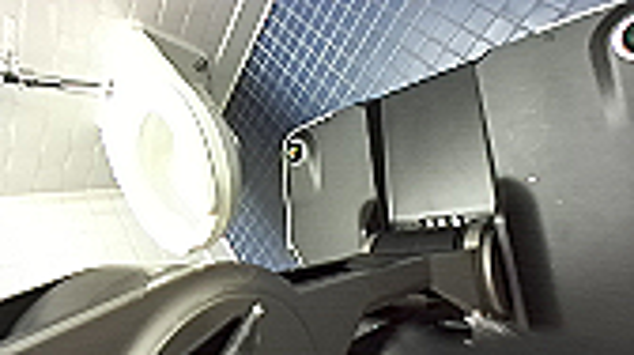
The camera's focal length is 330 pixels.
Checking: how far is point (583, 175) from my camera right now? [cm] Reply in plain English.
Point (583, 175) appears at a camera distance of 36.6 cm.

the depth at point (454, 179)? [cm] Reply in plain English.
The depth of point (454, 179) is 50.9 cm.

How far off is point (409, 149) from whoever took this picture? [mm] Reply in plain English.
Point (409, 149) lies at roughly 569 mm from the camera.

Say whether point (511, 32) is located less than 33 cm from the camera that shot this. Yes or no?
no

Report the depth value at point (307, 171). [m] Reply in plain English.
Along the camera's viewing axis, point (307, 171) is 0.676 m out.

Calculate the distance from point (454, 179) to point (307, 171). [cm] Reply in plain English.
In the real scene, point (454, 179) and point (307, 171) are separated by 28.3 cm, point to point.

